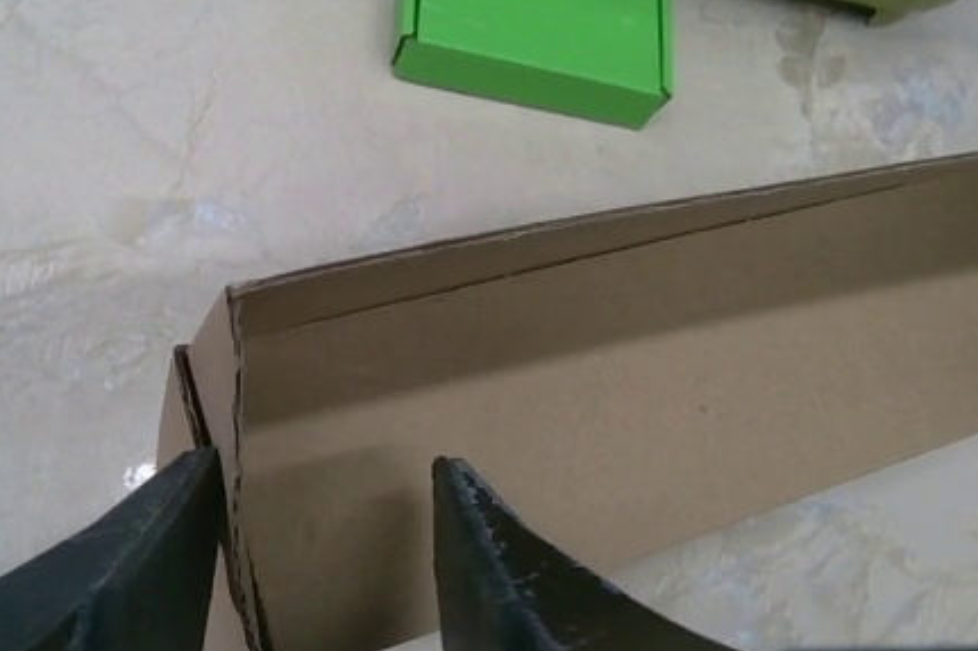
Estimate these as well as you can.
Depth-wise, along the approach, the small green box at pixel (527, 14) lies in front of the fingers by 28.9 centimetres.
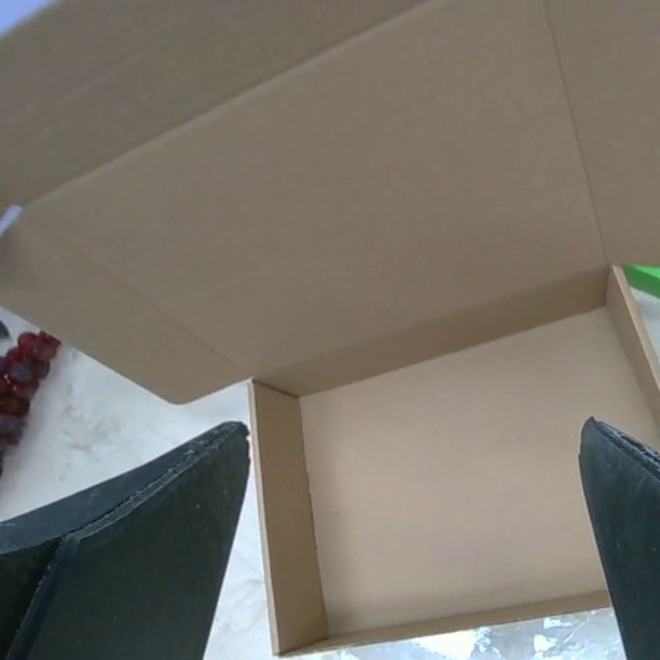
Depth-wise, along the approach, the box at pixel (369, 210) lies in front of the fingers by 16.1 centimetres.
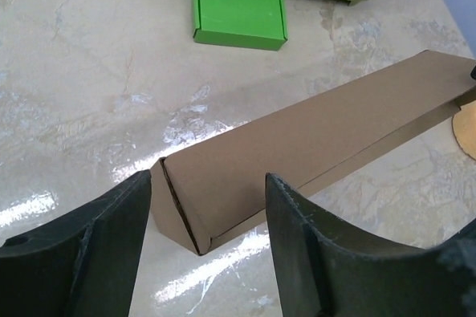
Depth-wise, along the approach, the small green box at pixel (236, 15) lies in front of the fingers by 30.4 centimetres.
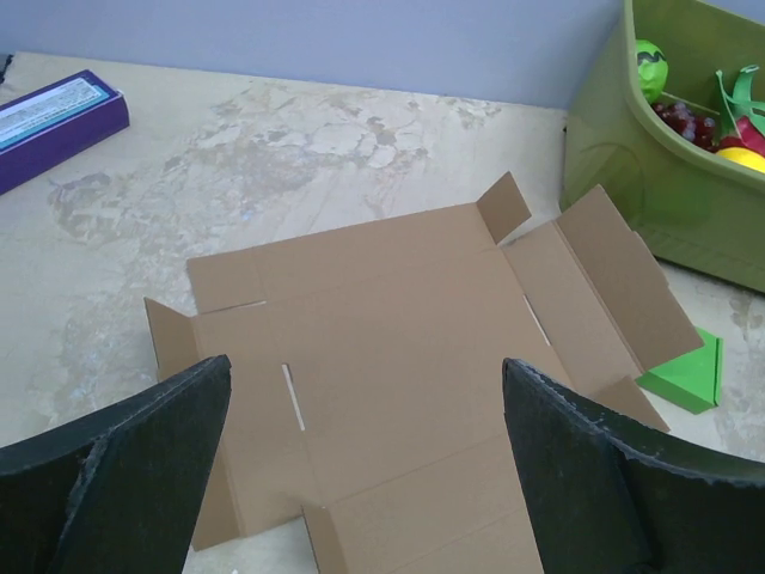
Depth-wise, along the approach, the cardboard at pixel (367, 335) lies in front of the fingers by 17.6 centimetres.
